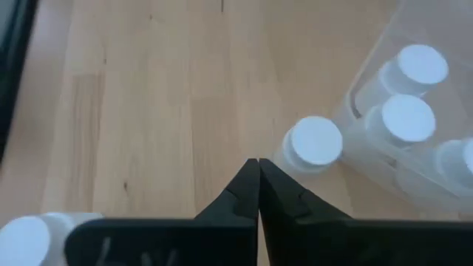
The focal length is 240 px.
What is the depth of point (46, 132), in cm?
24.3
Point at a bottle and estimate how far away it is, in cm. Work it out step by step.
Position in the image: (309, 151)
Edge pixels: (290, 129), (327, 166)
Size in pixels = √((327 − 290)² + (166 − 129)²) = 52 px
True size ≈ 3.5 cm
Depth = focal length × true size / size in pixels = 240 × 3.5 / 52 = 16.2 cm
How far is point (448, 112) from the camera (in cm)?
24.5
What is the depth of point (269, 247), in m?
0.086
